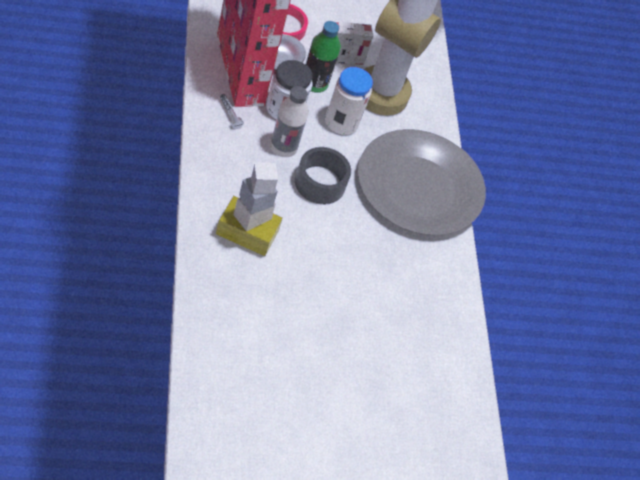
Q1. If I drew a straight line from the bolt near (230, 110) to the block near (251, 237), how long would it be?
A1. Roughly 0.30 m in a straight line.

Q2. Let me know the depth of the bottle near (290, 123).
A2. About 1.87 m.

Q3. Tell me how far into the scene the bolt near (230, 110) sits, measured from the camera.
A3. About 1.96 m from the camera.

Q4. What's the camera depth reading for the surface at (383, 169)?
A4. Around 1.97 m.

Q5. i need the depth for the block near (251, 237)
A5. That's 1.79 m.

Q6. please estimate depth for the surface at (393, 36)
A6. Close to 1.91 m.

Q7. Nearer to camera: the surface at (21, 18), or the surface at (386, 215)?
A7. It looks like the surface at (386, 215) is nearer.

